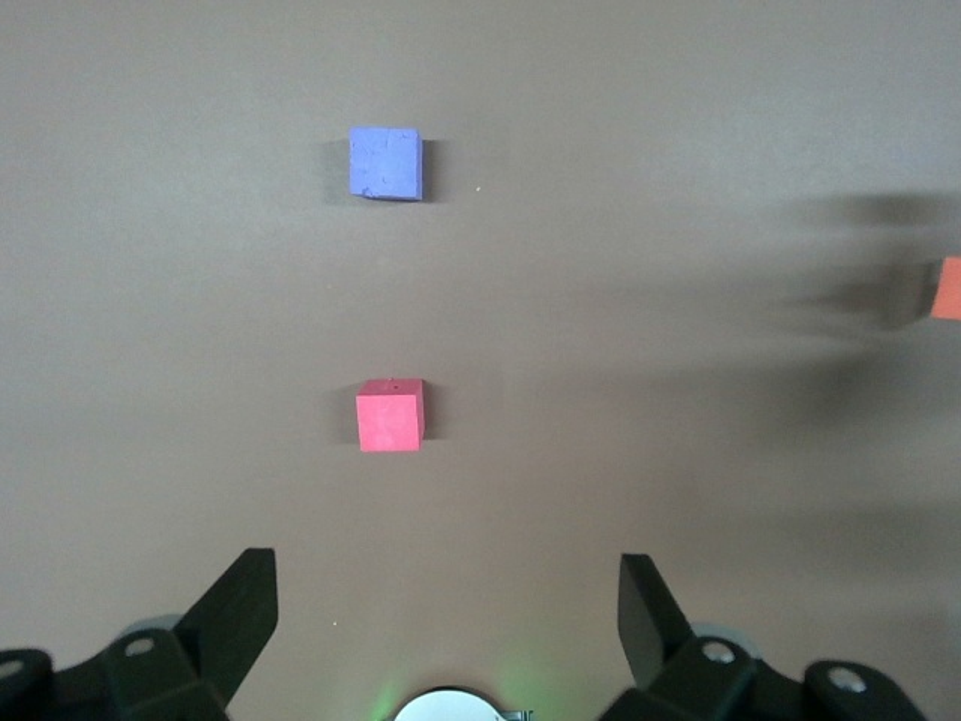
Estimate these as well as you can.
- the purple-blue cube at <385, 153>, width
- My estimate is 64 mm.
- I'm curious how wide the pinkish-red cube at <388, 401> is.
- That'd be about 65 mm.
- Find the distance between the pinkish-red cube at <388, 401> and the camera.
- Somewhere near 577 mm.
